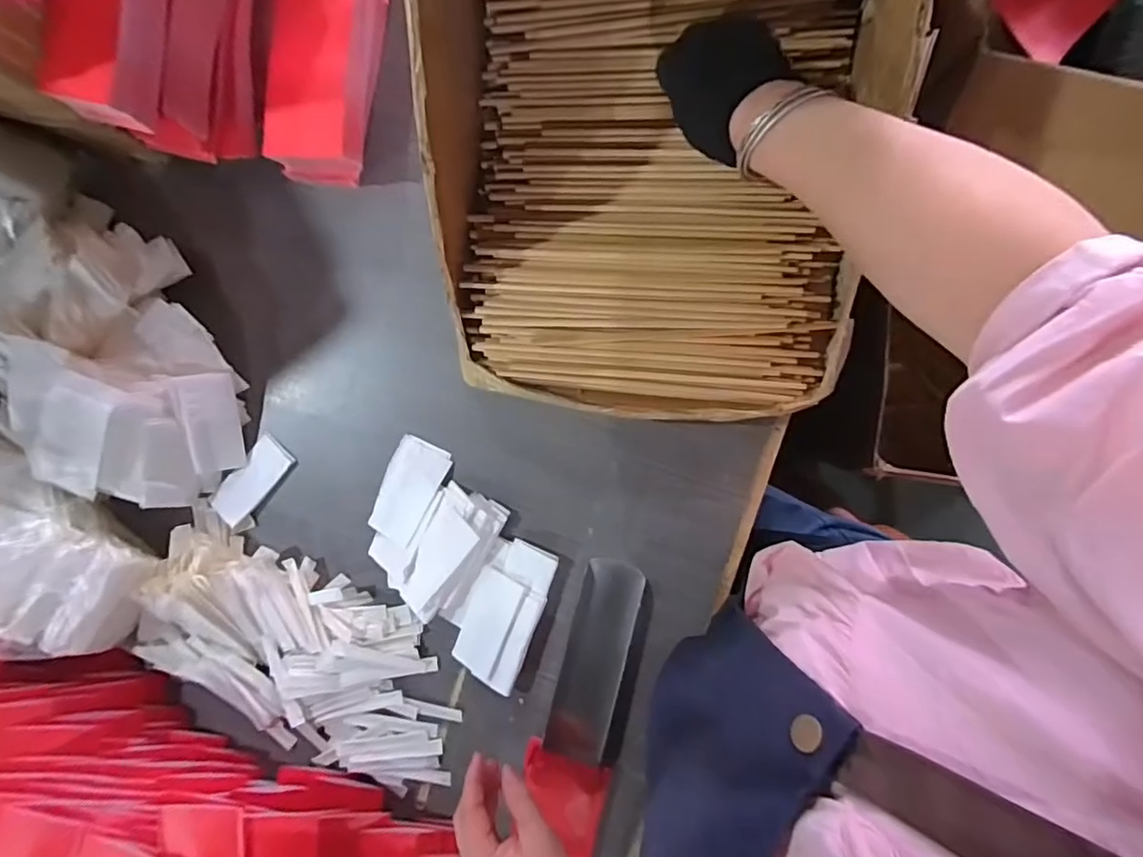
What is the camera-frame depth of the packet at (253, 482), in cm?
55.0
